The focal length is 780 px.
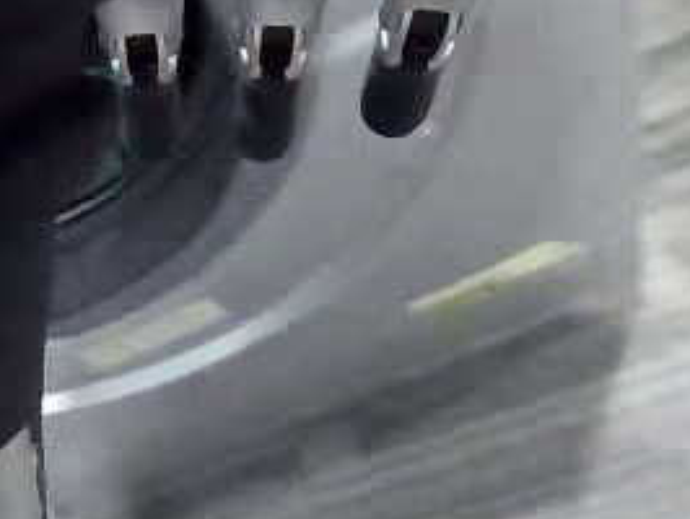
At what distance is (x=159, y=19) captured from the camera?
12.7 centimetres

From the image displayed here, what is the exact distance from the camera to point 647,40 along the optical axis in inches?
28.59

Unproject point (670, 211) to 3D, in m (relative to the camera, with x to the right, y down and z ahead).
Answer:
(0.239, -0.034, 0.659)

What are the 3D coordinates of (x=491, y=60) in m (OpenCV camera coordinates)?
(0.045, -0.063, 0.269)

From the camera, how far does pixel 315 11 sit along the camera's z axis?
13.4cm

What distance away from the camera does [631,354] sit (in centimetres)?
62.0

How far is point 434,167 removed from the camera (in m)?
0.31

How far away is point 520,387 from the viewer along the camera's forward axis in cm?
49.2

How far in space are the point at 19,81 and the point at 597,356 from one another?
617 mm

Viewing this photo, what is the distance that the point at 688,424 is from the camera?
1.937ft

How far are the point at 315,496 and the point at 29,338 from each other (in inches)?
20.69

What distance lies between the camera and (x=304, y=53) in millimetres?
146

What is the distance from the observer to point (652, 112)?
698 mm

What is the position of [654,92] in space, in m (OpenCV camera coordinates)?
(0.241, -0.132, 0.704)
